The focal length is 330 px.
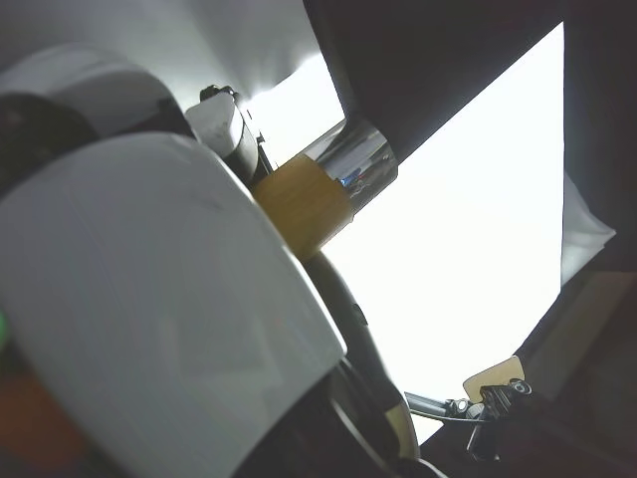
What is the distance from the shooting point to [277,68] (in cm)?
25.1

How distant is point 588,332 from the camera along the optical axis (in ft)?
6.177

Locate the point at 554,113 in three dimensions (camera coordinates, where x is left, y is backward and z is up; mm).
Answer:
(-321, -460, 223)

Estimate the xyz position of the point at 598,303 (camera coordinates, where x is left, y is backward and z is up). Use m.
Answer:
(-1.608, -1.929, -0.210)

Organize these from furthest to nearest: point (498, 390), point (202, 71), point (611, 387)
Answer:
point (611, 387) → point (498, 390) → point (202, 71)

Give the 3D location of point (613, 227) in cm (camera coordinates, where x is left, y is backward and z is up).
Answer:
(-57.6, -65.4, 8.3)

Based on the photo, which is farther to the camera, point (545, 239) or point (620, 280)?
point (620, 280)

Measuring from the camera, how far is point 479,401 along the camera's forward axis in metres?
0.349

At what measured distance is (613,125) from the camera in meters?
0.497

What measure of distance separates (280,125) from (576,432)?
2.249 meters

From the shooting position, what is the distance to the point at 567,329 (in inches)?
76.27

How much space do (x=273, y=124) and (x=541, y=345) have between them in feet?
7.314

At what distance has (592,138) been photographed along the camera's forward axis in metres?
0.517

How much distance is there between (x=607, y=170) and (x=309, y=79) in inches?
22.72

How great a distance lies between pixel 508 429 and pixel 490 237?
0.825 feet

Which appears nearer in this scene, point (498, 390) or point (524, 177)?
point (498, 390)

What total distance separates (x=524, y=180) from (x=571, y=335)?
6.295 ft

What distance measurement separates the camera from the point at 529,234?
0.531 metres

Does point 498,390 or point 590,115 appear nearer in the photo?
point 498,390

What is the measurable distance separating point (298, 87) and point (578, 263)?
2.260 feet

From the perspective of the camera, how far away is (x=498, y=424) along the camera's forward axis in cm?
32.2

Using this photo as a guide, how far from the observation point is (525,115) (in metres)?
0.420

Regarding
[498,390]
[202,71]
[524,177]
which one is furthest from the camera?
[524,177]
